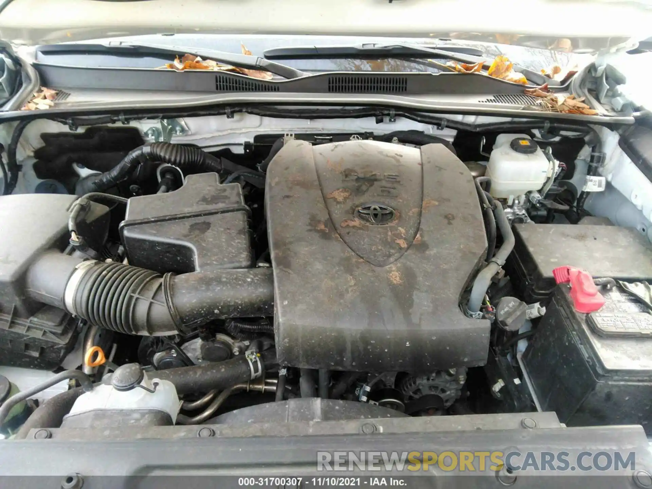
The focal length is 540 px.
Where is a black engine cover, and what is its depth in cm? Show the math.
Location: (374, 257)
Edges: (334, 144), (415, 371)
Size in the image = sqrt((415 - 334)^2 + (371 - 144)^2) = 241 px
Physical size ≈ 41.0 cm
Distance = focal length * physical size / size in the image = 540 * 41.0 / 241 = 91.9 cm
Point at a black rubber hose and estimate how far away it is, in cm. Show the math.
Location: (148, 294)
Edges: (27, 288), (272, 302)
Size in the image = sqrt((272 - 27)^2 + (302 - 288)^2) = 245 px
Physical size ≈ 41.5 cm
Distance = focal length * physical size / size in the image = 540 * 41.5 / 245 = 91.5 cm
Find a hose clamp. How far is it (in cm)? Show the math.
Location: (75, 285)
Edges: (66, 309), (87, 259)
Size in the image = sqrt((87 - 66)^2 + (309 - 259)^2) = 54 px
Physical size ≈ 9.3 cm
Distance = focal length * physical size / size in the image = 540 * 9.3 / 54 = 93.0 cm
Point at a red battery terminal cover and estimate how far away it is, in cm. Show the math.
Location: (580, 288)
Edges: (561, 267), (598, 309)
Size in the image = sqrt((598 - 561)^2 + (309 - 267)^2) = 56 px
Physical size ≈ 9.6 cm
Distance = focal length * physical size / size in the image = 540 * 9.6 / 56 = 92.6 cm
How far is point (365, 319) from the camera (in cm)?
84.2
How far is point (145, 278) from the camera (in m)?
0.938
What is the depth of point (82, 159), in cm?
138.4
